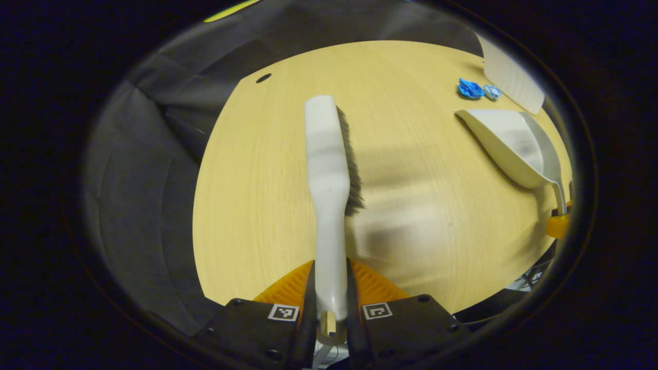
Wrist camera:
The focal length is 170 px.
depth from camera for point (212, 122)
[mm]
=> 551 mm
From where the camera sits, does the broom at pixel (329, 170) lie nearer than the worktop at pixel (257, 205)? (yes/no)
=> yes
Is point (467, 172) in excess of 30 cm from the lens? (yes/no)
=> no
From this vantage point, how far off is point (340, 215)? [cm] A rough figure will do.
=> 13 cm
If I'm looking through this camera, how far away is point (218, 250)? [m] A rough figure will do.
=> 0.21 m
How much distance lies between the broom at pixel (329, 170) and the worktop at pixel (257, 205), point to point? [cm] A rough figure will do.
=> 12 cm
